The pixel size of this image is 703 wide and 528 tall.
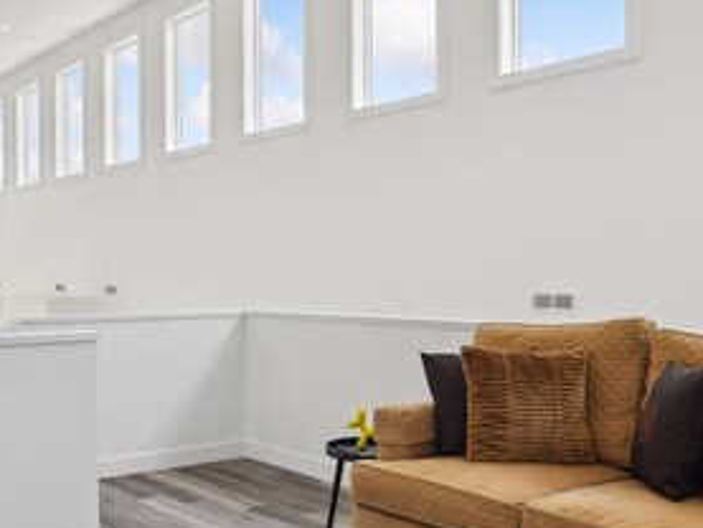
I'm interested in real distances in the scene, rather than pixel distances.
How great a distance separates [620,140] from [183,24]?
435 cm

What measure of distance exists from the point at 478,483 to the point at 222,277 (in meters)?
4.16

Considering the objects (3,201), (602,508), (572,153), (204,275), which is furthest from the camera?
(3,201)

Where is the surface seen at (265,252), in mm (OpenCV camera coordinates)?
(-627, -82, 6520)

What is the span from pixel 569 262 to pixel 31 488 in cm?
279

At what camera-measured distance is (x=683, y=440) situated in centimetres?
303

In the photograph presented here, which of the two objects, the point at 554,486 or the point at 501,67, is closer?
the point at 554,486

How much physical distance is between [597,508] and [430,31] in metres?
3.45

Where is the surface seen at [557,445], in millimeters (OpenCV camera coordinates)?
(705, 644, 3423)

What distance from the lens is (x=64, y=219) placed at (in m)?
9.30

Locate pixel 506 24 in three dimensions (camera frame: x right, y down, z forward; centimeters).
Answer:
(79, -127, 509)

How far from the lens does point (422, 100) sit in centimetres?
542

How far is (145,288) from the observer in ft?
25.9

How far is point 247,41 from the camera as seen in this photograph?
6842 millimetres

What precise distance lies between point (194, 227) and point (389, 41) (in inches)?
92.5

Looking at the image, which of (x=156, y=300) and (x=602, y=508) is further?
(x=156, y=300)

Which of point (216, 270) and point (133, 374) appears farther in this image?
point (216, 270)

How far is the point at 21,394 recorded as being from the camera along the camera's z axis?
3.27 m

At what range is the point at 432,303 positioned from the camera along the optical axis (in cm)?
533

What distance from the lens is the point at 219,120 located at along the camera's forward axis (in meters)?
7.02

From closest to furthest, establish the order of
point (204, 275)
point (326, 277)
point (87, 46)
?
point (326, 277) → point (204, 275) → point (87, 46)

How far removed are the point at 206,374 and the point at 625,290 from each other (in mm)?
2375

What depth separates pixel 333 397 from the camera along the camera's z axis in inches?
201
